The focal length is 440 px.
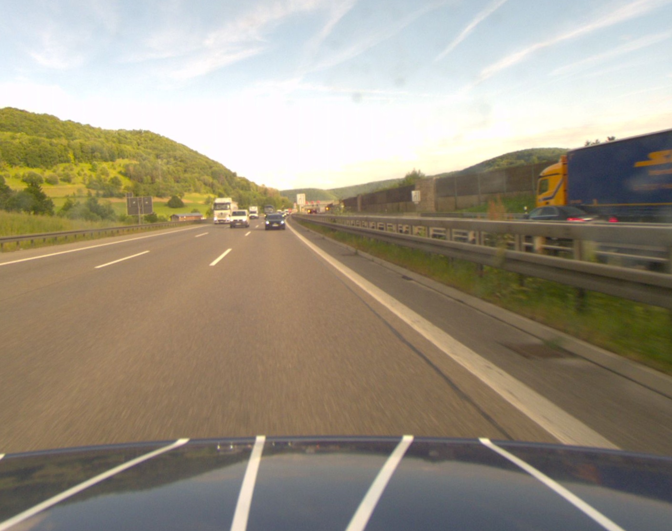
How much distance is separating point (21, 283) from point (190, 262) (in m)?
5.32

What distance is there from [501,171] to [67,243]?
4760cm

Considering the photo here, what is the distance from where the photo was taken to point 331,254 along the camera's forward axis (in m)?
16.8

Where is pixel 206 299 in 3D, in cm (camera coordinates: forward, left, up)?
(837, 261, -67)

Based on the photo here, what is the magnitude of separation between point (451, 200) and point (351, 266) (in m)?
55.0

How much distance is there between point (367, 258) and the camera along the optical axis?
14358 millimetres

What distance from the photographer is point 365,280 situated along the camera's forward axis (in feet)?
35.0

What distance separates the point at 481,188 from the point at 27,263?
53.8 meters

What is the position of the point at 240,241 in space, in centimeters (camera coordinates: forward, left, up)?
(2447, 564, 140)

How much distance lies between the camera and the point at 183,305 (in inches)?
302

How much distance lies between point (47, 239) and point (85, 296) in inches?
853

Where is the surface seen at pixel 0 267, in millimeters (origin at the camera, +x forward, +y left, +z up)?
(13125, 11411, -155)

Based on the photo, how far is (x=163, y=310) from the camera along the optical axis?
23.8 feet

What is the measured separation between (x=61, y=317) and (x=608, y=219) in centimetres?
1644

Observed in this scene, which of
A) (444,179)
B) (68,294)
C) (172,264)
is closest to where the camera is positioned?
(68,294)

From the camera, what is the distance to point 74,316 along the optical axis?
6812mm

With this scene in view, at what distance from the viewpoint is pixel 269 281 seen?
10.5 meters

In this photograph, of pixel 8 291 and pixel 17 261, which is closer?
pixel 8 291

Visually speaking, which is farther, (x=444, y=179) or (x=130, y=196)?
(x=444, y=179)

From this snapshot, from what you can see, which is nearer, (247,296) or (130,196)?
(247,296)

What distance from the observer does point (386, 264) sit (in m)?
12.8

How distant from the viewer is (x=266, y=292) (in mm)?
9110

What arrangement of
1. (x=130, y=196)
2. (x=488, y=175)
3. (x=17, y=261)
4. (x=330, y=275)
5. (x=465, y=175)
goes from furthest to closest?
1. (x=465, y=175)
2. (x=488, y=175)
3. (x=130, y=196)
4. (x=17, y=261)
5. (x=330, y=275)
